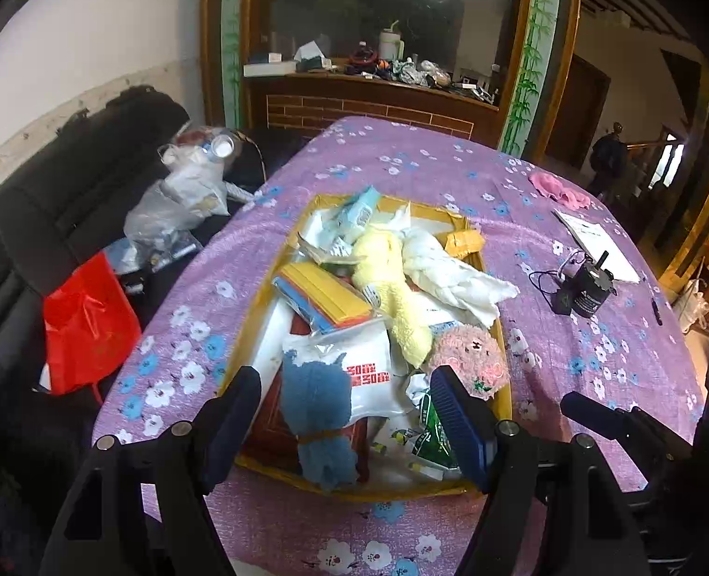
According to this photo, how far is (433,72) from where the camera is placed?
37.53 inches

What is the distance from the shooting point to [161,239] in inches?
25.98

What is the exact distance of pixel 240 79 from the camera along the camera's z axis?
1.055 metres

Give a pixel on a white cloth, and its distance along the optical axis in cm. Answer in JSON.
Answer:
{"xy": [448, 273], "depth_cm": 22.9}

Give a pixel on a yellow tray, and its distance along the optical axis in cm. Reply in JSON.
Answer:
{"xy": [256, 315], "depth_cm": 20.6}

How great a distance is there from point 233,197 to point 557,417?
3.553 ft

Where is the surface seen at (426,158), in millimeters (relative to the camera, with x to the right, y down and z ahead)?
(152, -271, 548)

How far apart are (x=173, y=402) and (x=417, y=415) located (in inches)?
6.96

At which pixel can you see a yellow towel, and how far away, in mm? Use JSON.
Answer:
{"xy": [392, 287], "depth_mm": 222}

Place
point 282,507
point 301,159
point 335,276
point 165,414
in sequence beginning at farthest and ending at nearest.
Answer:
1. point 301,159
2. point 335,276
3. point 165,414
4. point 282,507

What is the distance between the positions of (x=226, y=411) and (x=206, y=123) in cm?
169.3

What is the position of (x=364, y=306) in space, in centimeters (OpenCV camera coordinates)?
(0.7, 1.3, 19.9)

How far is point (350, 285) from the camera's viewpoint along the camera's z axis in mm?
225

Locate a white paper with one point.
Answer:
[594,245]

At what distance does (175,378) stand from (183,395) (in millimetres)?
17

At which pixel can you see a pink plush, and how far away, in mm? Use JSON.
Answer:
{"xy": [469, 357], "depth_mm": 170}

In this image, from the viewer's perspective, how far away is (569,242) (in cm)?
41.0

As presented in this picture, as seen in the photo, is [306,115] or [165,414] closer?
[165,414]

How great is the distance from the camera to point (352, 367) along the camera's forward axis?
0.601ft

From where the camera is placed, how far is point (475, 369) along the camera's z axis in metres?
0.167

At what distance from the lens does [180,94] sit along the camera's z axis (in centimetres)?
108.9

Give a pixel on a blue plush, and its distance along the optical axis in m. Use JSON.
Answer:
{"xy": [317, 409], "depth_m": 0.135}

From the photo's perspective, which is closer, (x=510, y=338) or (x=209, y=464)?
(x=209, y=464)
